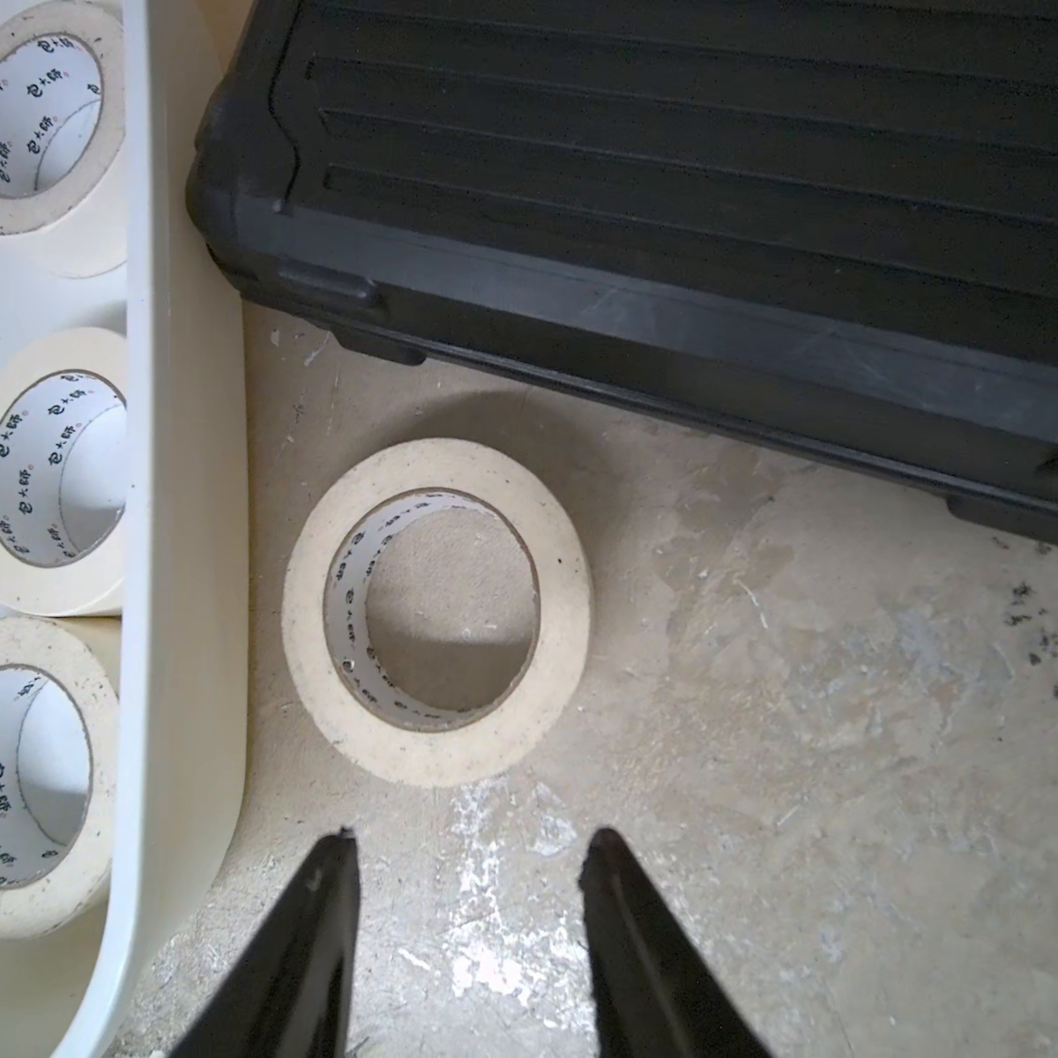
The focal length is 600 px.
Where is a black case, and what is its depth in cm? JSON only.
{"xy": [922, 244], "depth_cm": 15.0}
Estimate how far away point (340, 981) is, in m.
0.086
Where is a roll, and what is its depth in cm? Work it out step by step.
Location: (417, 743)
Edges: (282, 612), (590, 612)
Span in the image = 590 - 282 = 308 px
Actual span ≈ 11.2 cm
Distance from the camera = focal length × actual span / span in the image = 600 × 11.2 / 308 = 21.8 cm
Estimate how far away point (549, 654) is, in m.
0.198
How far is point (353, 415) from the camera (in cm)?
26.5
